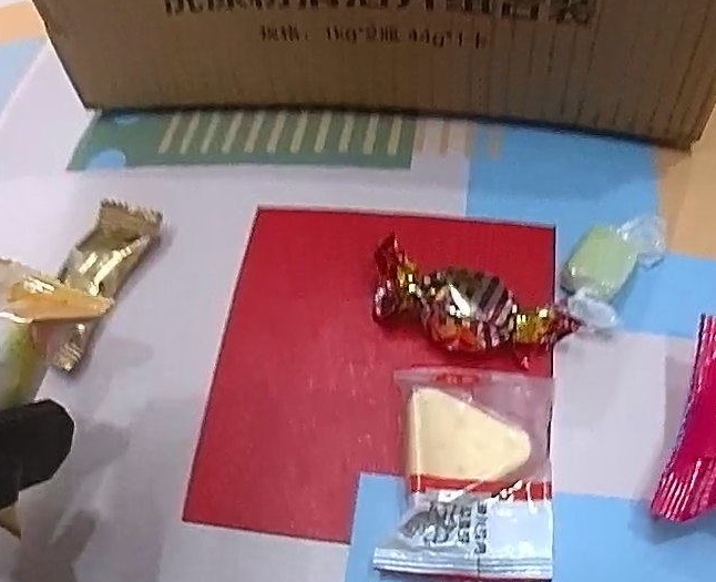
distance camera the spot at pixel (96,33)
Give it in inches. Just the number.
8.6

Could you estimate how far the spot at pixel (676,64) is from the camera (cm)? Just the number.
18.9

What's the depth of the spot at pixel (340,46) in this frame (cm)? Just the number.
21.4

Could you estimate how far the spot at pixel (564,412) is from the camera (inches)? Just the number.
7.0

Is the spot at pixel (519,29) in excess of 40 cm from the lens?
no

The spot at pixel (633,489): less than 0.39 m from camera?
yes

